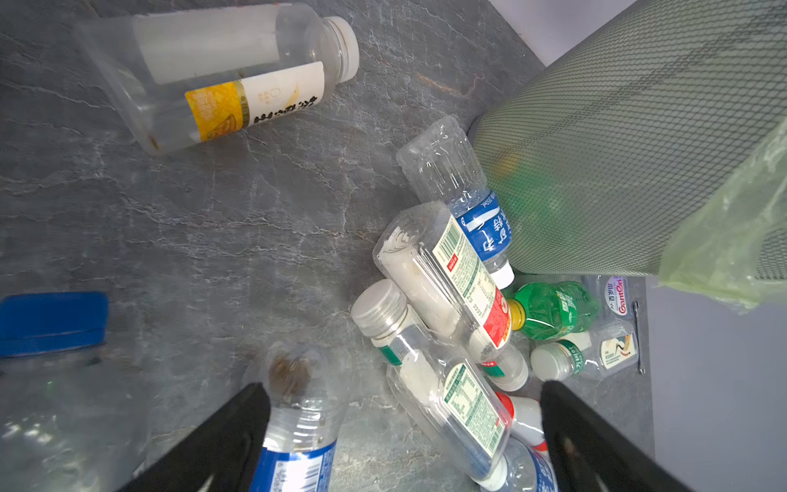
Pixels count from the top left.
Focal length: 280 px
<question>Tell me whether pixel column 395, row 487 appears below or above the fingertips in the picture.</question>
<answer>Below.</answer>
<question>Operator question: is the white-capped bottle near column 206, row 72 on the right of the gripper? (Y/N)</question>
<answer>N.</answer>
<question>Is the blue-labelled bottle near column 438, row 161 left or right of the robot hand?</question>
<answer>Right.</answer>
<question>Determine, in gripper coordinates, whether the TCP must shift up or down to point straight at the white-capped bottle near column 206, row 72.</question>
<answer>Up.</answer>
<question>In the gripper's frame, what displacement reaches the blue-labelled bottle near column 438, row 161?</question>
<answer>Right 1.4 inches, up 1.6 inches, forward 6.8 inches.</answer>
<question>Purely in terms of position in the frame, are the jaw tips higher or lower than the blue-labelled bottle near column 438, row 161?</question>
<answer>Lower.</answer>
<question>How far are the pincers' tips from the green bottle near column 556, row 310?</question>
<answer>Approximately 10.7 inches.</answer>
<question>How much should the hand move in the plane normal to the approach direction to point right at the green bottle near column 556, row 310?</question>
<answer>Right 6.8 inches, down 4.3 inches.</answer>
